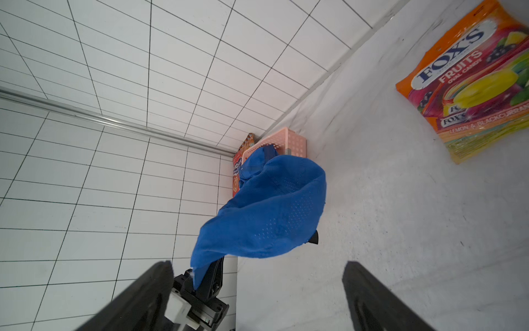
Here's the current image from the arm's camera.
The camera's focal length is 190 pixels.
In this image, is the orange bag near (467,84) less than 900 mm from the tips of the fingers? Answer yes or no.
Yes
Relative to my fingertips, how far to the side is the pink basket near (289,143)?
The lateral move that lines the hand up with the pink basket near (289,143) is 8.3 cm to the right.
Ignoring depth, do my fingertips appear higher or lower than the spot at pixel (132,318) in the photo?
The fingertips are higher in the photo.
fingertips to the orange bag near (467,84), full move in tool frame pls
The hand-frame displacement from the fingertips to the orange bag near (467,84) is 28.1 cm to the right, 6.8 cm up and 20.7 cm forward.
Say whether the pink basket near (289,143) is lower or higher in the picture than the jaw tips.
The pink basket near (289,143) is higher in the picture.
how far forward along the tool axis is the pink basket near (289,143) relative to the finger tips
Ignoring sideways offset, the pink basket near (289,143) is ahead of the fingertips along the gripper's pointing direction by 41.0 cm.
